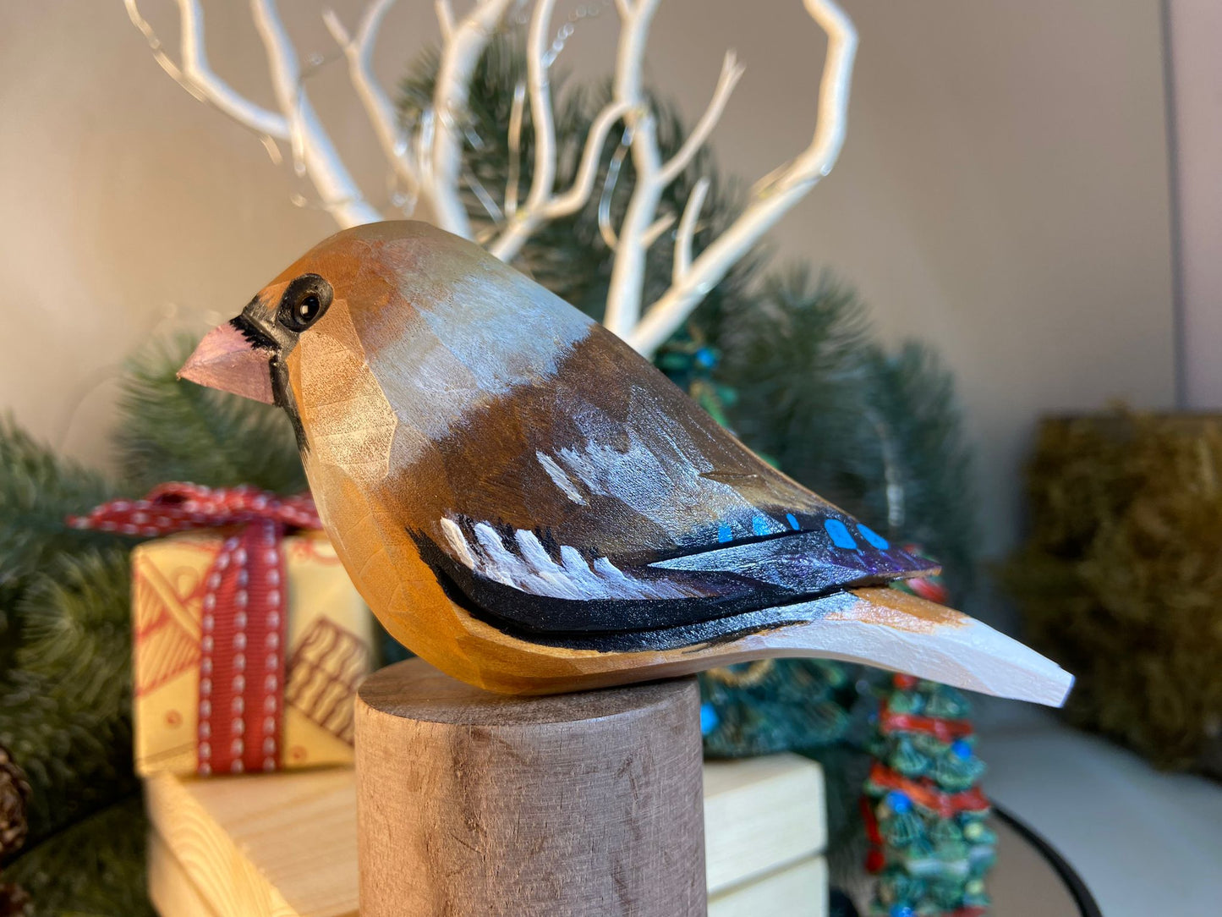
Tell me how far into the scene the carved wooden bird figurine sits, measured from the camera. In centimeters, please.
approx. 14.4 centimeters
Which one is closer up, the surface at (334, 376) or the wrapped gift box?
the surface at (334, 376)
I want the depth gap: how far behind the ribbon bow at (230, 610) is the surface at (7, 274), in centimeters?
approx. 5.5 centimeters
